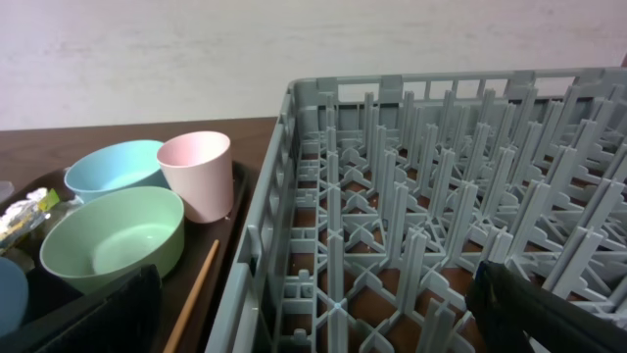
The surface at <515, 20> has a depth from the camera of 0.519m.
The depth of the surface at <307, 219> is 0.346m.
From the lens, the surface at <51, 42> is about 0.543m away.
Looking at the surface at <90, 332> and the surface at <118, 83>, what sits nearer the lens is the surface at <90, 332>.
